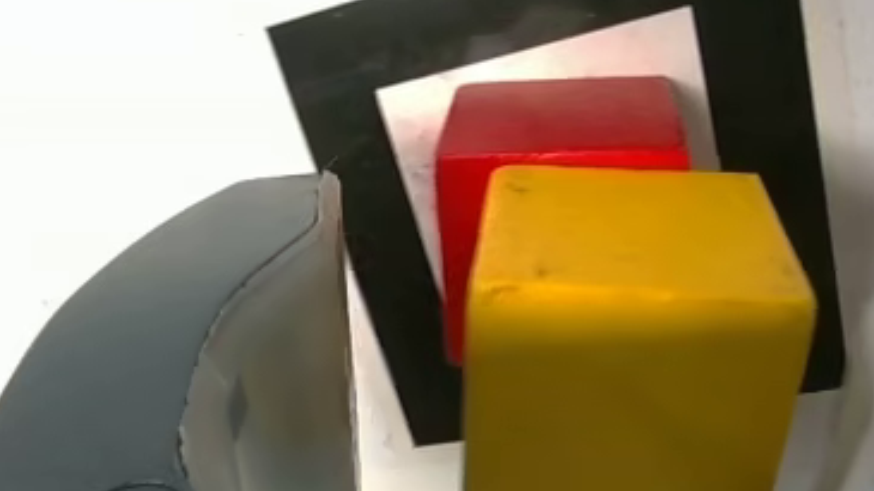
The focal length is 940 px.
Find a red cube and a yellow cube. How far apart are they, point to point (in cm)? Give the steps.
Red cube: at (542, 120), depth: about 16.1 cm
Yellow cube: at (638, 307), depth: about 11.1 cm
Difference across the image: about 3.0 cm
Depth difference = 16.1 - 11.1 = 5.0 cm
Distance = sqrt(difference across the image^2 + depth difference^2) = sqrt(3.0^2 + 5.0^2) = 5.8 cm
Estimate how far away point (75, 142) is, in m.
0.212
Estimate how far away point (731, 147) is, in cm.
18.0
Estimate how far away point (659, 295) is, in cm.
11.1
